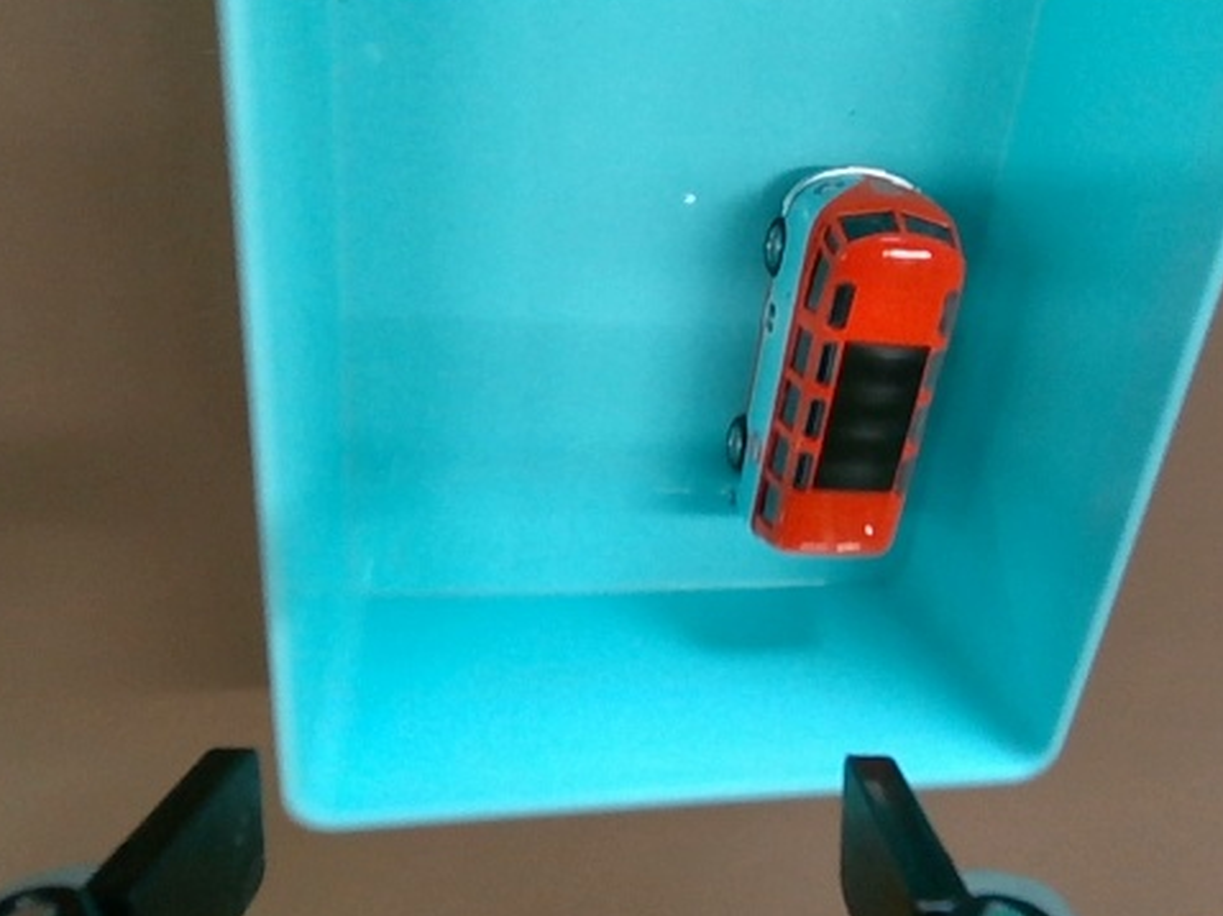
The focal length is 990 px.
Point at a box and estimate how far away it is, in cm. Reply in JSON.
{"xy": [466, 106], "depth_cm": 29.4}
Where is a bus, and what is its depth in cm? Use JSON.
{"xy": [855, 364], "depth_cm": 30.0}
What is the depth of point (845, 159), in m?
0.32
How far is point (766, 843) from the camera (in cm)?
45.4
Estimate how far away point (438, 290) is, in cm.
31.6
